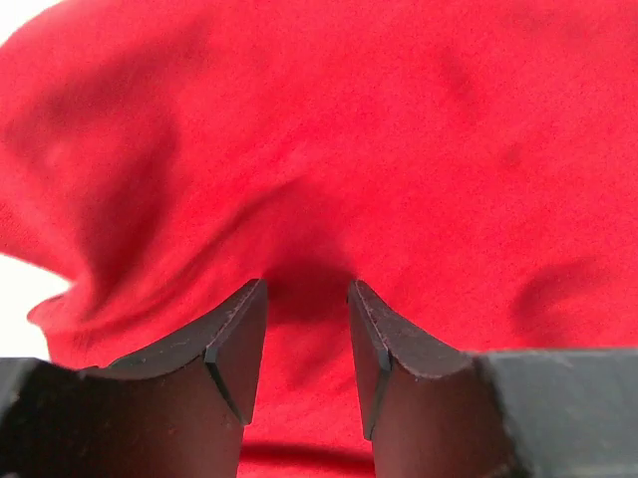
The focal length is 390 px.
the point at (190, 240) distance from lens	14.8 cm
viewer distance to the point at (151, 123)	13.4 cm
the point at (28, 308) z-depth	16.5 cm
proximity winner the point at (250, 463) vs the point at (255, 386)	The point at (255, 386)
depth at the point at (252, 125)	13.3 cm
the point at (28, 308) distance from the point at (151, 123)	10.0 cm
